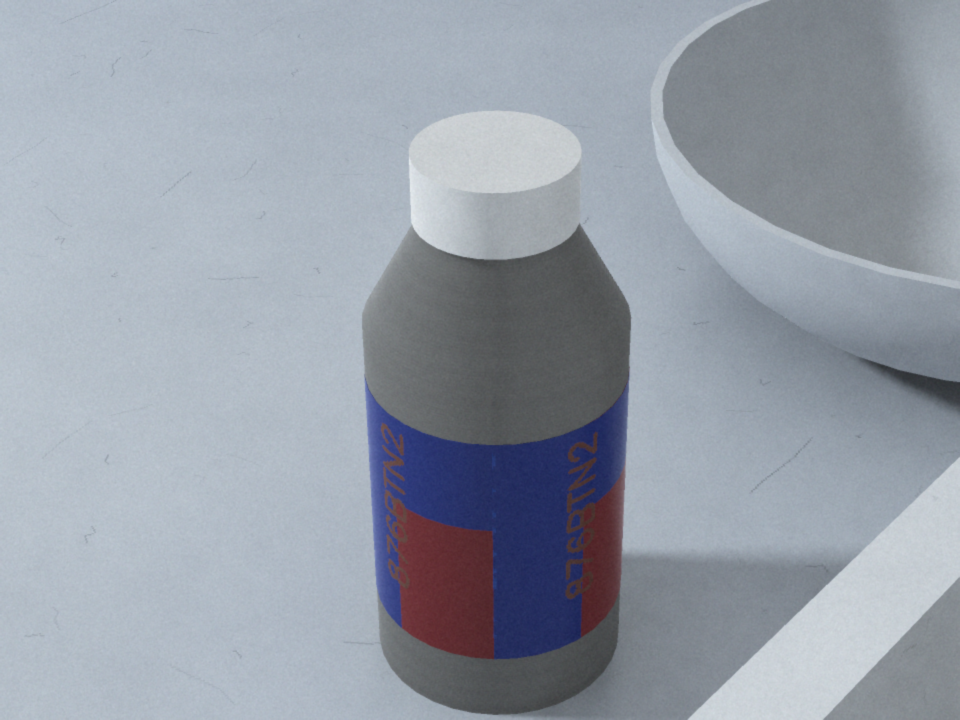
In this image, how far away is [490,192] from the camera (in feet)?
1.03

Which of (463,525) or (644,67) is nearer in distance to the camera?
(463,525)

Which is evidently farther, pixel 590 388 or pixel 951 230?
pixel 951 230

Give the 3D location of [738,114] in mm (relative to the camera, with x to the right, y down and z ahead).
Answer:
(71, -68, 517)

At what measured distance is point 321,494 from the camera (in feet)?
1.40

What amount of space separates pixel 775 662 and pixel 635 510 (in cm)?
21.1

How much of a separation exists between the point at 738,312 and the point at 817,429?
52 mm

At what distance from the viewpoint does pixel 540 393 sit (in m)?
0.33

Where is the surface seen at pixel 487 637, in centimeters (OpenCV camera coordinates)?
(0.1, 5.3, 35.7)

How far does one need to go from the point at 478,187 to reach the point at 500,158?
11 millimetres

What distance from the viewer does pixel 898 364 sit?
1.419ft

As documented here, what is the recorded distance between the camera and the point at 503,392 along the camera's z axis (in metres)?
0.33

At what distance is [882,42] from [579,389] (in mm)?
248

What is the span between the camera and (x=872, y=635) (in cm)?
21.3

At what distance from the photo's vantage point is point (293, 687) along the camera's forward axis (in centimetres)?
37.6

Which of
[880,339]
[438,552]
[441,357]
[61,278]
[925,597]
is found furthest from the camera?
[61,278]

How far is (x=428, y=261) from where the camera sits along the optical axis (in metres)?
0.33

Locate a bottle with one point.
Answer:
(497, 423)
